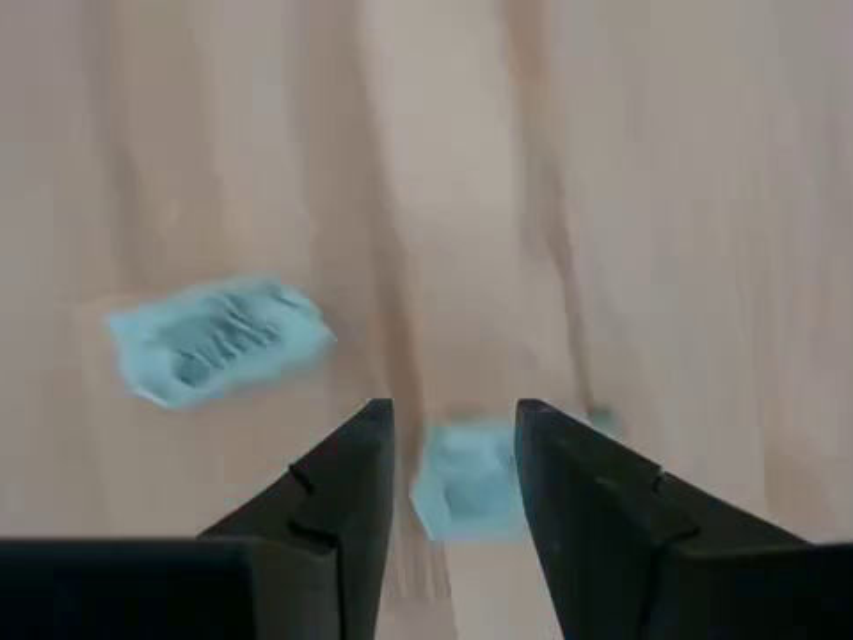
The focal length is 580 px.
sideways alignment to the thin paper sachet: right 0.4 in
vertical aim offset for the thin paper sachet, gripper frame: down 1.6 in
